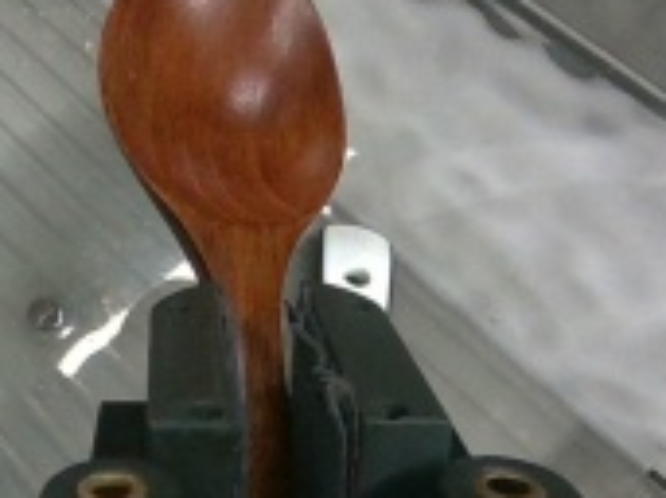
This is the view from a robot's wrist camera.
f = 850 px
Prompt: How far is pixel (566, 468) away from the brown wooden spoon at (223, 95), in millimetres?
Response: 119 millimetres

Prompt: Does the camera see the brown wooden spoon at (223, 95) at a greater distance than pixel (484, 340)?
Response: No

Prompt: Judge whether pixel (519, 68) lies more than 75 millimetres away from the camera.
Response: Yes

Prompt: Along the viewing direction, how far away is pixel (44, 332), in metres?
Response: 0.179 metres

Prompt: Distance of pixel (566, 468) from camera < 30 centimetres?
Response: Yes

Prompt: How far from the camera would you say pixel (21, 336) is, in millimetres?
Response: 177 millimetres

